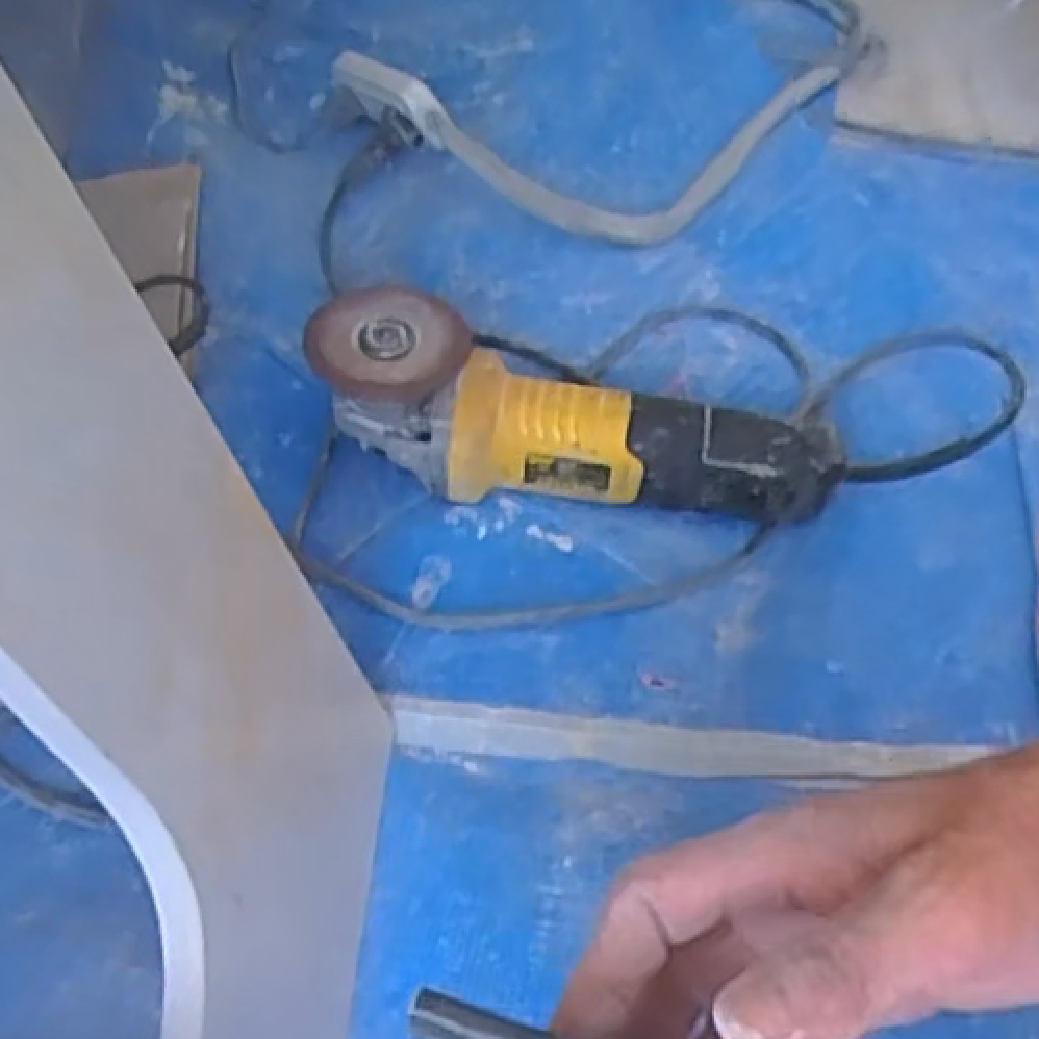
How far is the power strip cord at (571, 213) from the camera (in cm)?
91.8
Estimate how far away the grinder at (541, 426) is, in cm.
65.6
